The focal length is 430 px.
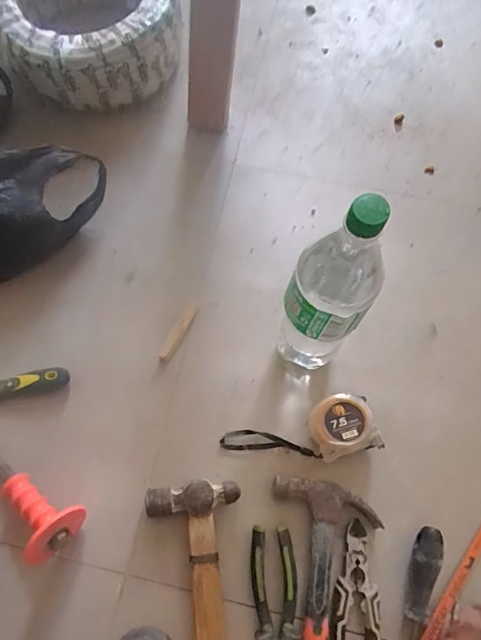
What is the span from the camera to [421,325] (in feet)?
2.026

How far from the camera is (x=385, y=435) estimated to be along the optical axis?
540mm

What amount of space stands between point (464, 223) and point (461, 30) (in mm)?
374

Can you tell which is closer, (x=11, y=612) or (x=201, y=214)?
(x=11, y=612)

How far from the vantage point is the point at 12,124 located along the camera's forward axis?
76.1 cm

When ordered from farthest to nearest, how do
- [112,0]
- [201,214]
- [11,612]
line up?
1. [112,0]
2. [201,214]
3. [11,612]

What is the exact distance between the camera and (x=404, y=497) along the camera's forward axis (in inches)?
20.31

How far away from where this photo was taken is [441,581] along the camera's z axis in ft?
1.547

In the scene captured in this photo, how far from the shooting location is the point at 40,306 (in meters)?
0.598

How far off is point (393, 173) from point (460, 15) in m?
0.347

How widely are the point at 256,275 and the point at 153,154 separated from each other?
25.5 centimetres

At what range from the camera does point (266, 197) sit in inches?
27.29

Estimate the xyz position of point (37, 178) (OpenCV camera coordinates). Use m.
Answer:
(-0.257, -0.172, 0.565)

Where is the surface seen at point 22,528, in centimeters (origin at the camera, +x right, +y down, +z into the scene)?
(-26.7, 25.7, 48.1)

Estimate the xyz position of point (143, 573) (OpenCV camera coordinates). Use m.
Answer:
(-0.116, 0.305, 0.470)

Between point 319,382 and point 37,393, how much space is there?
367 mm

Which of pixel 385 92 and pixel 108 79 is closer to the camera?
pixel 108 79

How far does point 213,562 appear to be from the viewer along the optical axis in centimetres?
45.3

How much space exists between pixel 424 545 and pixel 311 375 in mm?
240

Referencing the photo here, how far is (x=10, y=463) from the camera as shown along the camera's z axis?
499mm

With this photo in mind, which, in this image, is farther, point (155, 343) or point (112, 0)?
point (112, 0)

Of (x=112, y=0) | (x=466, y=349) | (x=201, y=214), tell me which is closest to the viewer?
(x=466, y=349)

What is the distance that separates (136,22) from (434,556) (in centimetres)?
80.6
